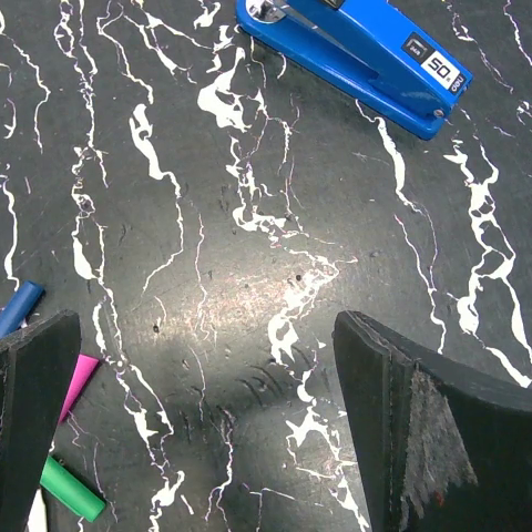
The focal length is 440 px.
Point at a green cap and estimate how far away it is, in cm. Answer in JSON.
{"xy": [62, 484], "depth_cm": 22.6}
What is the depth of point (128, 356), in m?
0.247
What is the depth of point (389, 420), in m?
0.101
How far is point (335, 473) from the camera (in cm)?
23.2
